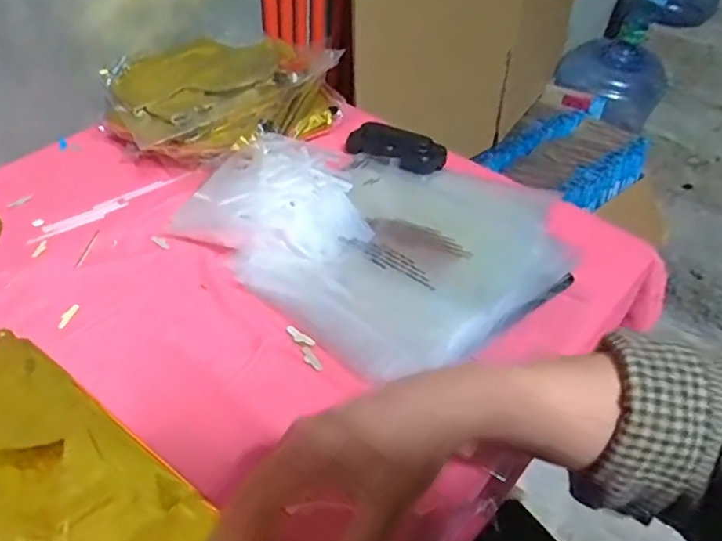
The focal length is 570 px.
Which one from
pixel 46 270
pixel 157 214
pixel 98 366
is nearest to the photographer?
pixel 98 366

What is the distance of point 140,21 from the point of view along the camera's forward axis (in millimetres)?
672

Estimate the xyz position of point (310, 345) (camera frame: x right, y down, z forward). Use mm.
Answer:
(-41, 61, 461)

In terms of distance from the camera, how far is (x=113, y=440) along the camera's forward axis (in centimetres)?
39.2

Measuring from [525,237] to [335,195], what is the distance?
179 millimetres

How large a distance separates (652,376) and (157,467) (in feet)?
1.021

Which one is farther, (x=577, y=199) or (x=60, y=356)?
(x=577, y=199)

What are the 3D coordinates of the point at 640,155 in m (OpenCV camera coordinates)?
(0.583, -0.242, 1.267)

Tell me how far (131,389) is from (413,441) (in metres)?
0.262

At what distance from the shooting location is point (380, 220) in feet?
1.786

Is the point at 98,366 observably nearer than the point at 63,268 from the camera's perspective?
Yes

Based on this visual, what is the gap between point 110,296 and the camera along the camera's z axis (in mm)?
505

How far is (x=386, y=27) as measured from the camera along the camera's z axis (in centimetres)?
113.3

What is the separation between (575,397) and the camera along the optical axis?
0.330m

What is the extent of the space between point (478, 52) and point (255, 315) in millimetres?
743

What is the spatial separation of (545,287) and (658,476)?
19.6 cm

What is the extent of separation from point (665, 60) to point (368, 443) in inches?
59.10

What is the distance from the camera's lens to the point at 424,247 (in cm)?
51.7

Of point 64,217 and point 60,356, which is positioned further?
point 64,217

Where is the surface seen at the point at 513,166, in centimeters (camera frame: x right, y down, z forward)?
(30.5, -21.1, 119.5)

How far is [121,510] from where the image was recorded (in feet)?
1.175

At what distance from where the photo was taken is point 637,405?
0.314 meters

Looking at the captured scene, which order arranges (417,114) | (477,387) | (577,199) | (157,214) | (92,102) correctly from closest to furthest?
(477,387)
(157,214)
(92,102)
(577,199)
(417,114)
